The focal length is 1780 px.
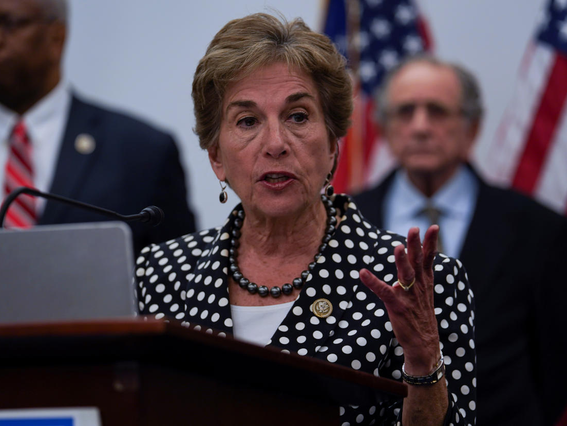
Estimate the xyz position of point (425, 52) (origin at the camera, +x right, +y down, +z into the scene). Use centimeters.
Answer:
(82, -93, 1025)

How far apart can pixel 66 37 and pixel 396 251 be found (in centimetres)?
466

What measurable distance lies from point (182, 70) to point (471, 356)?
6.75m

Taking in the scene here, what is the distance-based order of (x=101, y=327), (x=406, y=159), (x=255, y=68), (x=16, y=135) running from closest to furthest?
1. (x=101, y=327)
2. (x=255, y=68)
3. (x=16, y=135)
4. (x=406, y=159)

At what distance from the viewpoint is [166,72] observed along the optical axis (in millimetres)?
11025

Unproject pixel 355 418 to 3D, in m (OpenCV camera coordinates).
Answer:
(0.17, 0.47, 4.11)

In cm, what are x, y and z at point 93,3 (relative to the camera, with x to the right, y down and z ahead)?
(-122, -134, 1142)

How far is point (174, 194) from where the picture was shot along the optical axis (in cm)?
748

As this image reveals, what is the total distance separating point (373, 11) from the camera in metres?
10.3

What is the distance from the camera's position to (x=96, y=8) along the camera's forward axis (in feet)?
37.4

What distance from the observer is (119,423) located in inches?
107

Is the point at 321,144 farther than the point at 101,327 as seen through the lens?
Yes

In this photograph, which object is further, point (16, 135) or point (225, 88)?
point (16, 135)

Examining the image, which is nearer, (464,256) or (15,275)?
(15,275)

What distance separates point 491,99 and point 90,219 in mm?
3698

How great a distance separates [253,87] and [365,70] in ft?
19.1

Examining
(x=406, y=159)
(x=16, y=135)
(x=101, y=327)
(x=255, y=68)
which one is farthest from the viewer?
(x=406, y=159)

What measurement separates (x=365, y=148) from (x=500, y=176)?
1114mm

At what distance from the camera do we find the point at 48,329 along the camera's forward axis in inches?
101

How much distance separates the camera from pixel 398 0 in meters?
10.2

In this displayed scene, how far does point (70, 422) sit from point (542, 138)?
692 centimetres

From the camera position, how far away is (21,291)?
2925 mm

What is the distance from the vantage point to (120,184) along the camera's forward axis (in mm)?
7263
